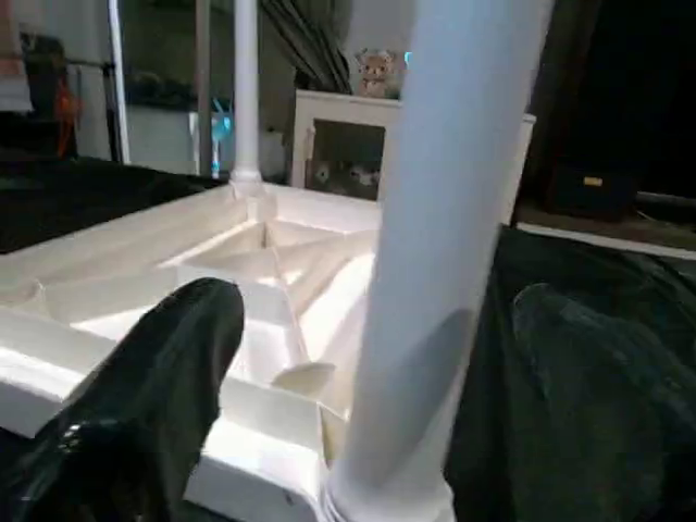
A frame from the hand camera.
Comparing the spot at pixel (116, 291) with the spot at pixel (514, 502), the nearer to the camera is the spot at pixel (514, 502).
